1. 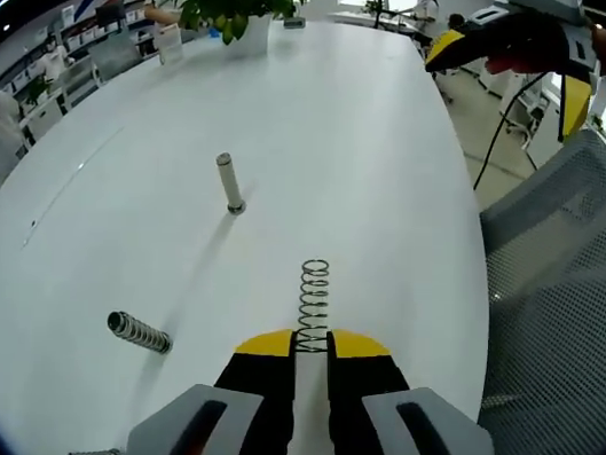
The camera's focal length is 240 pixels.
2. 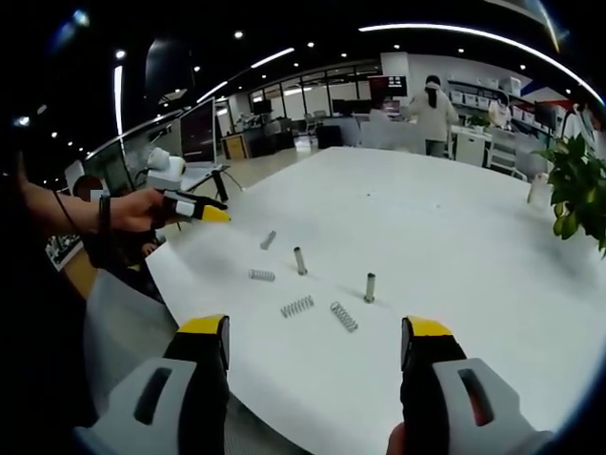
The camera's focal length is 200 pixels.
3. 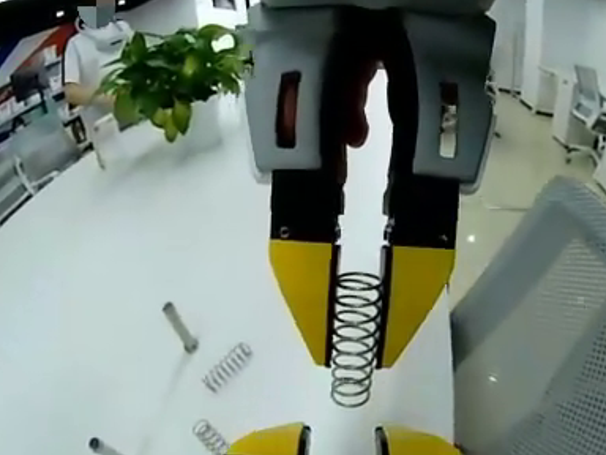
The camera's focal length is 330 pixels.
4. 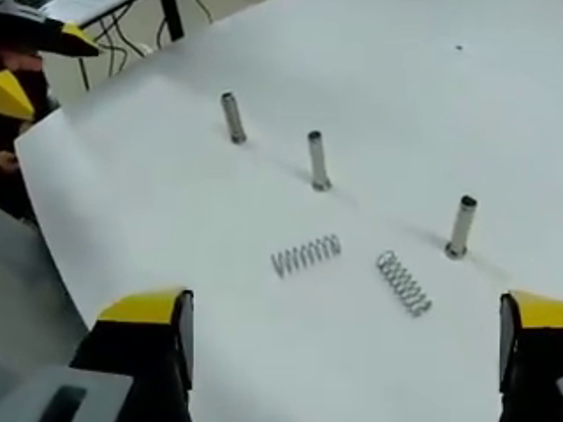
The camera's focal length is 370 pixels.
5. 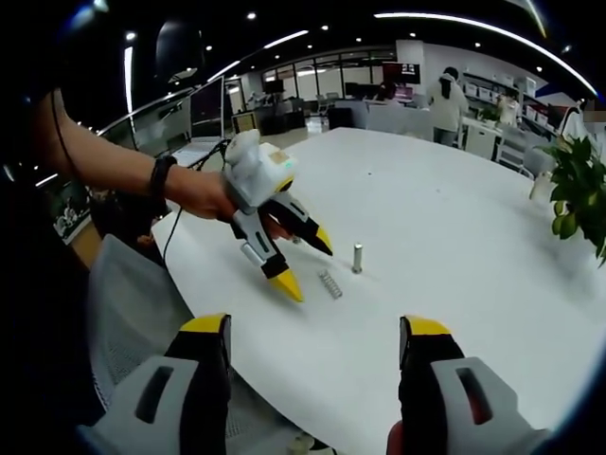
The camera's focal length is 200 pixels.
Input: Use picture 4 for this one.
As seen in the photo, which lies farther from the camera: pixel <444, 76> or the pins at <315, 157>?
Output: pixel <444, 76>
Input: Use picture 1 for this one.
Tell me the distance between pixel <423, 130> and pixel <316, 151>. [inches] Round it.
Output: 7
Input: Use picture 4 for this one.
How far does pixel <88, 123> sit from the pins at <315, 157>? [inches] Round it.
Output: 15
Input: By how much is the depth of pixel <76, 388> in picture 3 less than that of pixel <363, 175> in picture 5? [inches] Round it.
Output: 13
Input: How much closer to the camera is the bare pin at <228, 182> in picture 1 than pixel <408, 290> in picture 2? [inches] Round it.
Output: 4
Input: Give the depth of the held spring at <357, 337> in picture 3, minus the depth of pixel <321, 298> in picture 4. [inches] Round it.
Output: -6
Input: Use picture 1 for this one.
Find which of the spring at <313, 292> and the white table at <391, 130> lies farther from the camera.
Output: white table
